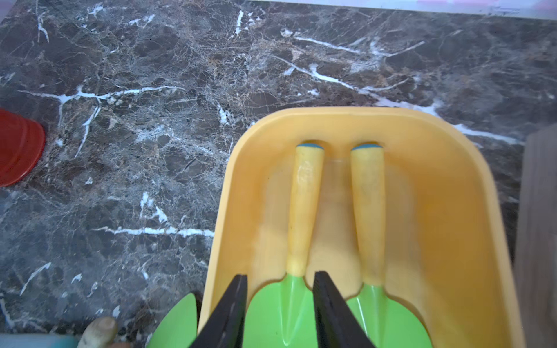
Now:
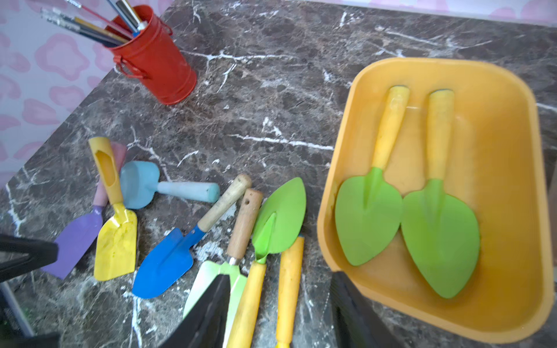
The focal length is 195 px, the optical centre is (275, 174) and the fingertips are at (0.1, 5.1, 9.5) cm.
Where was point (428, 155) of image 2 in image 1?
[359, 247]
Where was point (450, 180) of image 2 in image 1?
[391, 270]
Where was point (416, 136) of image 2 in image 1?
[343, 204]
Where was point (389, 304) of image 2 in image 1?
out of view
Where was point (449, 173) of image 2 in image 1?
[389, 263]
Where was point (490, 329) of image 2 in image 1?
out of view
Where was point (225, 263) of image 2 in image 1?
out of view
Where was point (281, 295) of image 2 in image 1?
out of view
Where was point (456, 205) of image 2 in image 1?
[402, 316]
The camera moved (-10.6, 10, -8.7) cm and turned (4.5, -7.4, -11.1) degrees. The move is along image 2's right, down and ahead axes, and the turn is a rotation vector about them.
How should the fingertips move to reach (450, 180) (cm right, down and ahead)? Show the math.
Match in image 1: (391, 270)
Lens distortion: small
With the camera's turn undone = (391, 270) rotated by (-4.5, 7.4, 11.1) degrees = (409, 326)
Shift in y = 326 - 180 = 146 px
Pixels from centre = 326 - 174 = 152 px
Depth = (focal length * move down - pixels from centre * move ahead) / shift = (195 * 10 - 152 * (-8.7)) / 146 = (1950 - (-1322.4)) / 146 = 3272.4 / 146 = 22.4 cm
Right of the camera = (x - centre x) * depth / focal length = (450 - 275) * 22.4 / 195 = 20.1 cm
Down from the camera = (y - centre y) * depth / focal length = (180 - 174) * 22.4 / 195 = 0.7 cm
From the fingertips = (right, down, depth) - fingertips = (20.1, 0.7, 22.4) - (0.1, 5.1, 9.5) = (20.0, -4.4, 12.9) cm
Would the fingertips close on that exact spot? no
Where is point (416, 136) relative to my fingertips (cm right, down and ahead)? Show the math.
Match in image 1: (343, 204)
Lens distortion: small
With the camera's turn undone = (343, 204) rotated by (-4.5, 7.4, 11.1) degrees = (365, 238)
Shift in y = 238 - 136 = 102 px
Pixels from centre = 238 - 174 = 64 px
Depth = (focal length * move down - pixels from centre * move ahead) / shift = (195 * 10 - 64 * (-8.7)) / 102 = (1950 - (-556.8)) / 102 = 2506.8 / 102 = 24.6 cm
Right of the camera ≈ 17.8 cm
Down from the camera ≈ -4.5 cm
From the fingertips = (right, down, depth) - fingertips = (17.8, -4.5, 24.6) - (0.1, 5.1, 9.5) = (17.7, -9.6, 15.1) cm
Would the fingertips close on that exact spot? no
